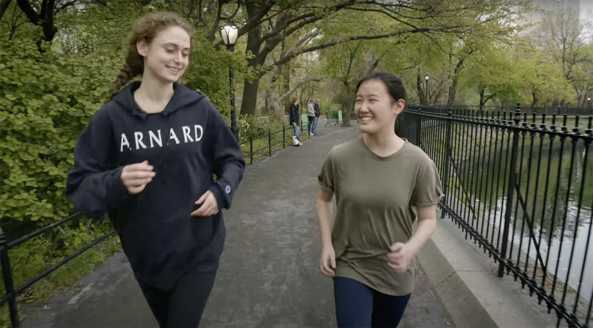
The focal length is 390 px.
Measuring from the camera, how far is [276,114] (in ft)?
76.1

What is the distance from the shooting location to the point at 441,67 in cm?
3216

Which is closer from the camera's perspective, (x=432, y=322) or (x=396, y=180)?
(x=396, y=180)

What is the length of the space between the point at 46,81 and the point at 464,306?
507cm

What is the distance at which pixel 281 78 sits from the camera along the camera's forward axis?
2861cm

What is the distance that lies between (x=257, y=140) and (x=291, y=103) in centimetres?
213

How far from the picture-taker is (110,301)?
12.1ft

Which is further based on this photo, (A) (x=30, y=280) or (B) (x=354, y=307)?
(A) (x=30, y=280)

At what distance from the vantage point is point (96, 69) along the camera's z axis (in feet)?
17.2

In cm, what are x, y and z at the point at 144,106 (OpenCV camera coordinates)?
(-73, -28, 188)

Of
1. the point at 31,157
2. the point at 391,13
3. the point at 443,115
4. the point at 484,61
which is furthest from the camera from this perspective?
the point at 484,61

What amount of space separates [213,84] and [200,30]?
1.51m

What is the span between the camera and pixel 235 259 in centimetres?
475

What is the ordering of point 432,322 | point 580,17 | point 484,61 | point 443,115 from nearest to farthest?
point 432,322, point 443,115, point 484,61, point 580,17

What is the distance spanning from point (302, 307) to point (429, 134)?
15.6 feet

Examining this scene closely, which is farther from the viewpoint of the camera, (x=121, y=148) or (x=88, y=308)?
(x=88, y=308)

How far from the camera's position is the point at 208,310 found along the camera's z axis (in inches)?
140

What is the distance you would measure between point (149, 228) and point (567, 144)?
24.5m

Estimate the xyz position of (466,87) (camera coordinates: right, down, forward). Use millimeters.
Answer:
(19603, -8805, 45344)

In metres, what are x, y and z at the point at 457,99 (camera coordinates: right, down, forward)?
(26.22, -10.49, 64.00)

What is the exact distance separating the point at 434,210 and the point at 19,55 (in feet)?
17.1

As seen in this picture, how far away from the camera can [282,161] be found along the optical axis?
12000 millimetres

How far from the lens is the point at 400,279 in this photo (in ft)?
7.10
